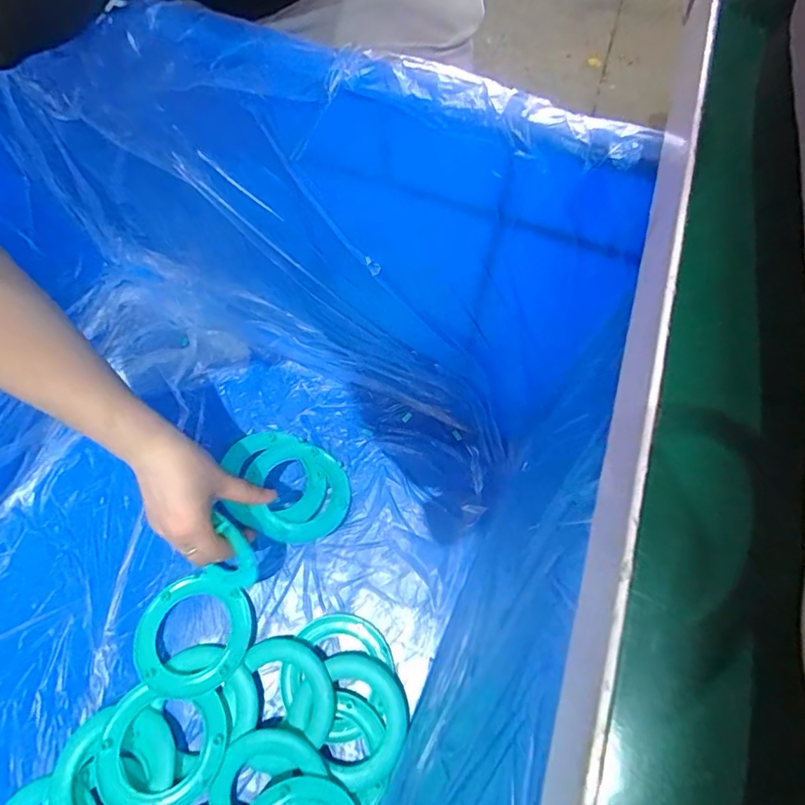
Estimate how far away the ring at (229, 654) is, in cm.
46.3
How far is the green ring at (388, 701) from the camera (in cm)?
44.2
